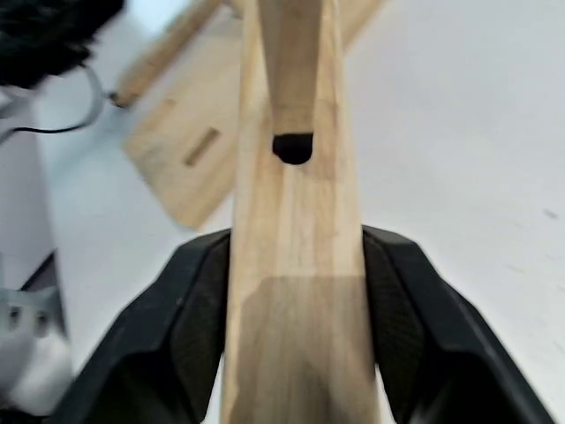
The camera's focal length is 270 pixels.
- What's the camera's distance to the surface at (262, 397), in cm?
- 6.8 cm
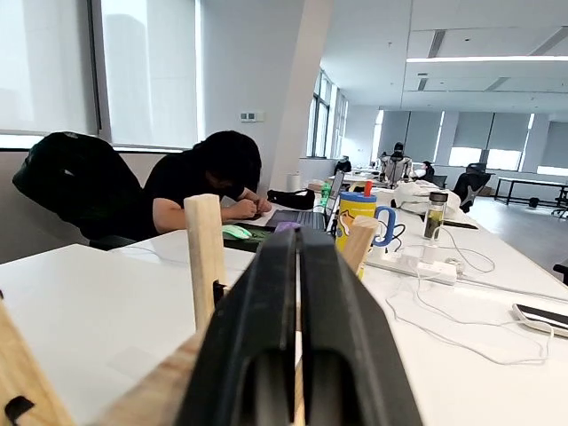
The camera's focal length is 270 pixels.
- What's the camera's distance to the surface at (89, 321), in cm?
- 42.9 cm
